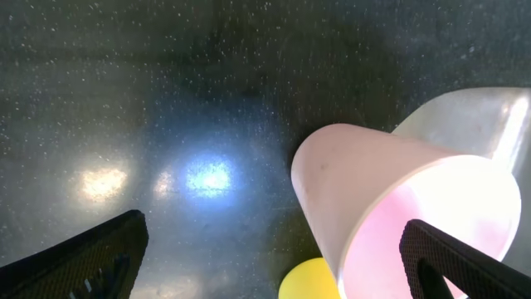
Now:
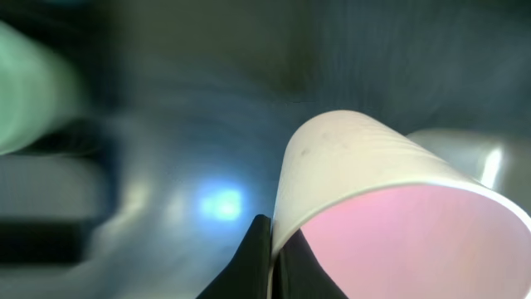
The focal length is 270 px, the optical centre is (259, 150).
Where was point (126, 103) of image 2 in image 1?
out of view
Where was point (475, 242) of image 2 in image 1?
out of view
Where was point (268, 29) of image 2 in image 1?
out of view
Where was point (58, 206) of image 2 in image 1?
out of view
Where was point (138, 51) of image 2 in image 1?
out of view
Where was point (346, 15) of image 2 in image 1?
out of view
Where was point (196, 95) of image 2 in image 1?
[30, 58]
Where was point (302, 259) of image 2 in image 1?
on the gripper
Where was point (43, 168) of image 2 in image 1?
out of view
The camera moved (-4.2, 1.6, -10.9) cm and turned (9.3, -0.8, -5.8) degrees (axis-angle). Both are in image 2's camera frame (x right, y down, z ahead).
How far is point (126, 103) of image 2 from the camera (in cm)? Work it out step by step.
In image 1: out of view, so can't triangulate
Depth by eye ≈ 22.4 cm
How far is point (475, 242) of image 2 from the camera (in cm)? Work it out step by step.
In image 1: out of view, so can't triangulate
Depth by eye ≈ 10.5 cm
